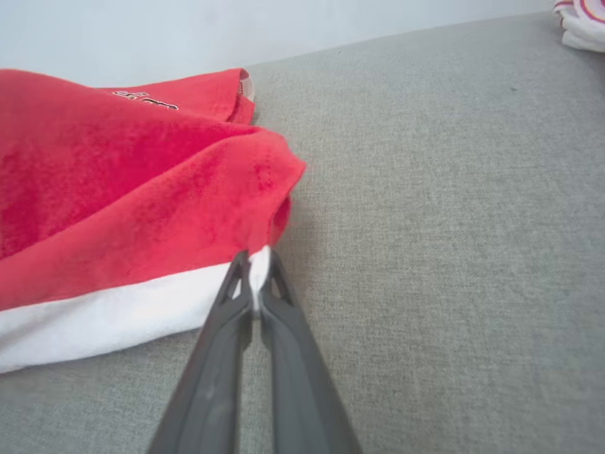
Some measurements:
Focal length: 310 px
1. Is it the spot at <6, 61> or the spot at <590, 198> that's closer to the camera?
The spot at <590, 198> is nearer.
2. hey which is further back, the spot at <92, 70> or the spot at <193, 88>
The spot at <92, 70> is the farther one.
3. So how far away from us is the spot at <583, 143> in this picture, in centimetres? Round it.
The camera is 15 cm from the spot at <583, 143>.
